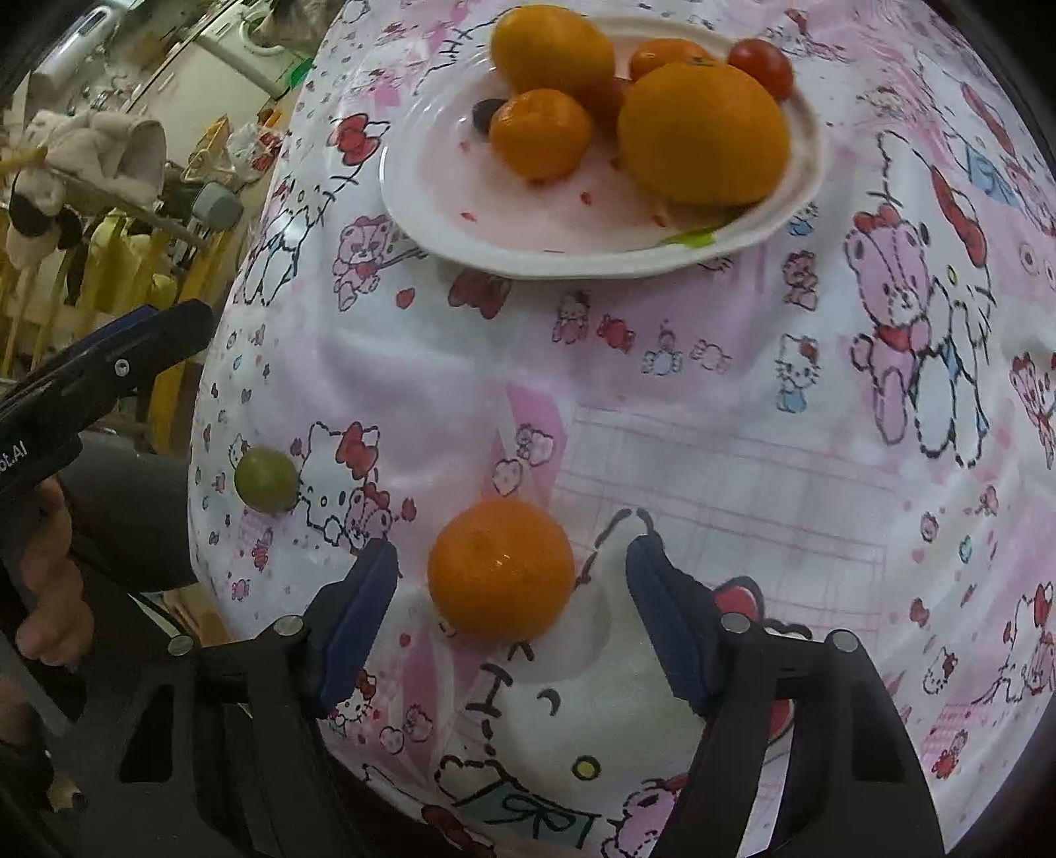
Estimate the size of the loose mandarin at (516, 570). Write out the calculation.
Actual size ≈ 4.4 cm
Edge pixels: (426, 570), (575, 570)
Size in pixels = 575 − 426 = 149 px
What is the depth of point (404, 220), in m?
0.14
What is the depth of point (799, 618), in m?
0.09
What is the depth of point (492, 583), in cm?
10.4
